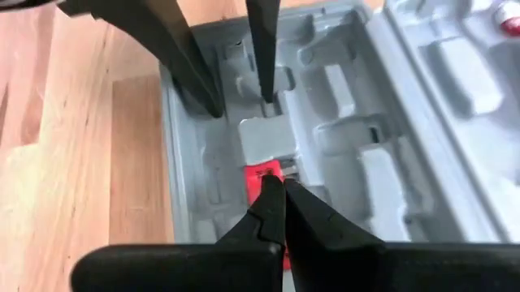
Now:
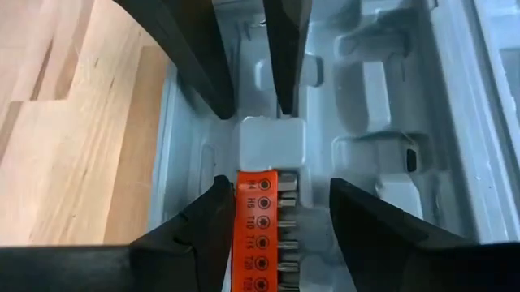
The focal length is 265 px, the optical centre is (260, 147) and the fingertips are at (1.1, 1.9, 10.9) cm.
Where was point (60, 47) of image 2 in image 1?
[19, 92]
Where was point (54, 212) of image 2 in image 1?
[44, 256]
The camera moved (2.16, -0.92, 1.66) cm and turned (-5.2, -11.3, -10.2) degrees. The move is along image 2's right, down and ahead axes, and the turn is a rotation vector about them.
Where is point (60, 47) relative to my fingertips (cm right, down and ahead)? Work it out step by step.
Same point in image 1: (19, 92)
Lens distortion: small
Without the rotation = (19, 92) rotated by (5.2, 11.3, 10.2) degrees = (109, 42)
Parallax in x = 109 - 60 = 49 px
Pixels from centre = 109 - 260 = -151 px
Depth = (focal length * move right - pixels from centre * move ahead) / parallax = (265 * 2.16 - (-151) * 1.66) / 49 = (572.4 - (-250.66)) / 49 = 823.06 / 49 = 16.8 cm
Right of the camera ≈ -12.9 cm
Down from the camera ≈ -6.4 cm
Offset = (right, down, depth) - fingertips = (-12.9, -6.4, 16.8) - (1.1, 1.9, 10.9) = (-14.0, -8.3, 5.9) cm
Between the fingers? no
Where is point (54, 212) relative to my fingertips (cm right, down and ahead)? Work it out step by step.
Same point in image 1: (44, 256)
Lens distortion: small
Without the rotation = (44, 256) rotated by (5.2, 11.3, 10.2) degrees = (113, 188)
Parallax in x = 113 - 54 = 59 px
Pixels from centre = 113 - 260 = -147 px
Depth = (focal length * move right - pixels from centre * move ahead) / parallax = (265 * 2.16 - (-147) * 1.66) / 59 = (572.4 - (-244.02)) / 59 = 816.42 / 59 = 13.8 cm
Right of the camera ≈ -10.9 cm
Down from the camera ≈ 3.4 cm
Offset = (right, down, depth) - fingertips = (-10.9, 3.4, 13.8) - (1.1, 1.9, 10.9) = (-12.0, 1.5, 2.9) cm
Between the fingers? no
